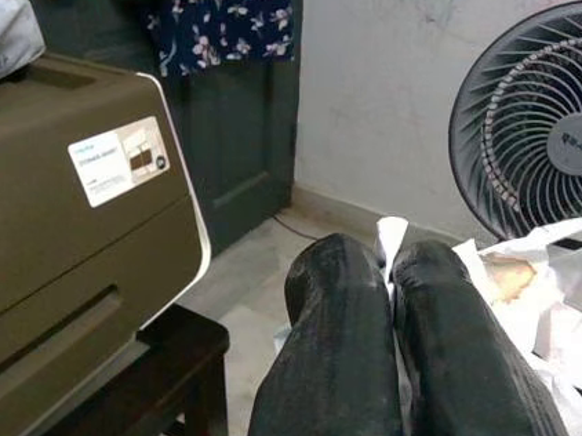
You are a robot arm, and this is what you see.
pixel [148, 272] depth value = 50.2 centimetres
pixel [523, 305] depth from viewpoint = 10.4 centimetres
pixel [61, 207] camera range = 42.6 centimetres
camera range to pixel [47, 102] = 44.2 centimetres
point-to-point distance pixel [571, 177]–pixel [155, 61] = 81.6 centimetres
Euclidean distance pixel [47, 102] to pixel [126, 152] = 6.8 centimetres
